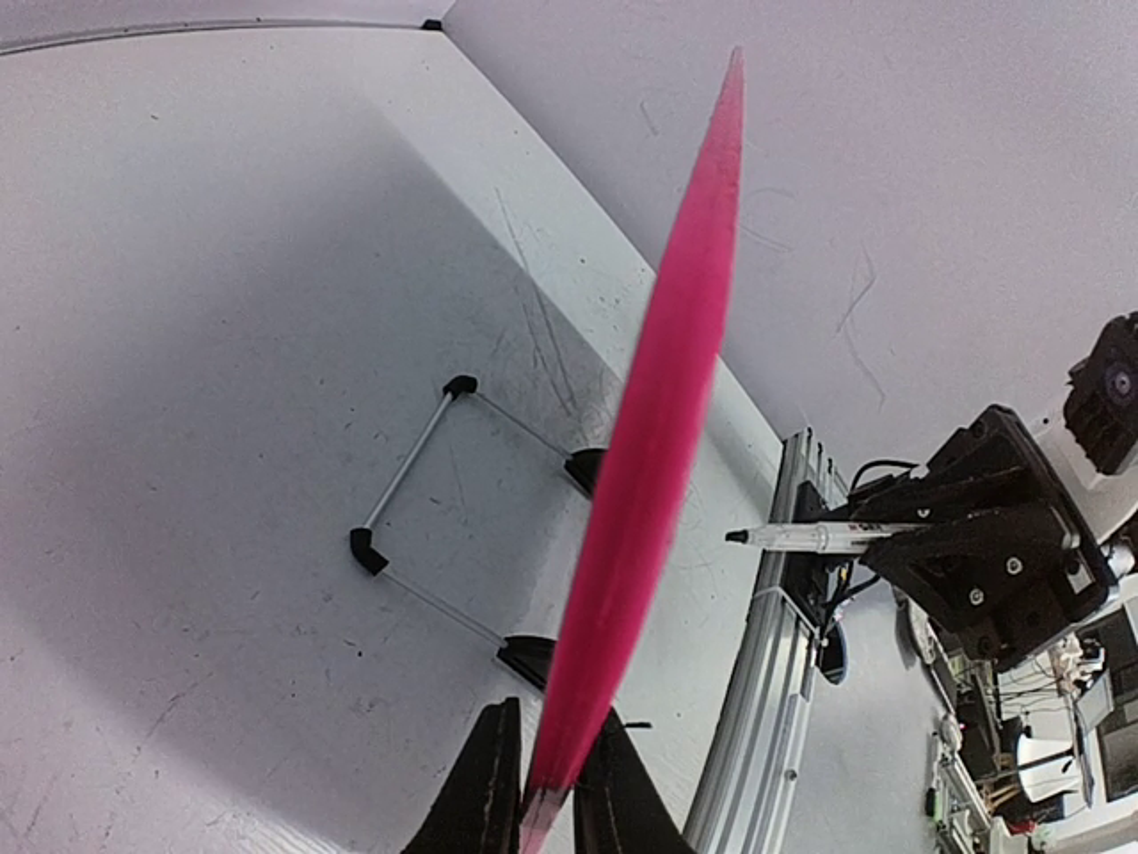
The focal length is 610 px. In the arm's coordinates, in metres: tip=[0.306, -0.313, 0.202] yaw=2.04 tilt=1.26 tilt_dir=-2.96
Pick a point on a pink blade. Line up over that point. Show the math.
Pink blade: pixel (649, 458)
Going straight down, the gripper lands at: (253, 763)
Gap right in the image: about -0.043 m (measured in the arm's xy plane; from this camera angle, the point appears right of the landing spot)
Gap up in the image: about 0.004 m
Image right, in the arm's axes = (cos(yaw), sin(yaw)) = (cos(2.04), sin(2.04)) = (-0.452, 0.892)
Image up, in the arm's axes = (-sin(yaw), cos(yaw)) = (-0.892, -0.452)
Move = gap right * image right + gap up * image up = -0.043 * (-0.452, 0.892) + 0.004 * (-0.892, -0.452) = (0.016, -0.040) m
Target = tip + move = (0.306, -0.313) + (0.016, -0.040) = (0.322, -0.353) m
Distance to move = sqrt(0.016^2 + (-0.040)^2) = 0.043 m
Already lined up (within 0.02 m)? 0.043 >= 0.02, so no
